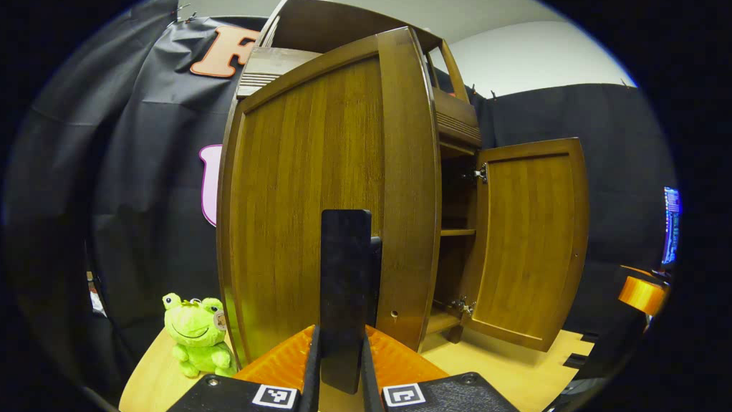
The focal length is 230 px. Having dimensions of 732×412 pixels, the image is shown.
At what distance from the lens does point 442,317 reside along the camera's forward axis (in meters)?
0.56

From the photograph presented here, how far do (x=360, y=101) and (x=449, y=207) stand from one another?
52.8 centimetres

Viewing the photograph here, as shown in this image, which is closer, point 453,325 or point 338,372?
point 338,372

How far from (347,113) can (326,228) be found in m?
0.12

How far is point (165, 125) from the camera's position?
0.42m

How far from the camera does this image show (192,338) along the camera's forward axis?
261 mm

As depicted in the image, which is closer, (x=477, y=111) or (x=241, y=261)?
(x=241, y=261)

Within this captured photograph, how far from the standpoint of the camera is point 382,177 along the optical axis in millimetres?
151

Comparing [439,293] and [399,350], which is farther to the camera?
[439,293]

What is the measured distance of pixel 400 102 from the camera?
0.14m

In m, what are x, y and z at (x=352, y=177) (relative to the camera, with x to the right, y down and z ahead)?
(-0.010, -0.024, 0.164)

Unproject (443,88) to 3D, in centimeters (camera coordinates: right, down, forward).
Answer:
(43.0, -70.9, 102.1)

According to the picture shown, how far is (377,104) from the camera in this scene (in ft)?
0.51

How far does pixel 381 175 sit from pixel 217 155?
0.63 metres

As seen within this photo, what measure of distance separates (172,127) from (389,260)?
0.71 m

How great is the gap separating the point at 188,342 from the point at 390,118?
1.668ft

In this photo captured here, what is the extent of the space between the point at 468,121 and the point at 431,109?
1.587 feet

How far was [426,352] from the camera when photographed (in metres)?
0.50

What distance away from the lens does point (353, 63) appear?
6.64 inches

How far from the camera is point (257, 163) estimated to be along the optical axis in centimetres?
23.8

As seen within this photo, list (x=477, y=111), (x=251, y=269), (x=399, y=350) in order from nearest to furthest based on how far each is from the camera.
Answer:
(x=399, y=350) < (x=251, y=269) < (x=477, y=111)

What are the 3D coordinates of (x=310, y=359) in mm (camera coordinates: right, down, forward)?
(-24, 82, 83)

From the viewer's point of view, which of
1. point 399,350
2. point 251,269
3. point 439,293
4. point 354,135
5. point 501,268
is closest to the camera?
point 399,350
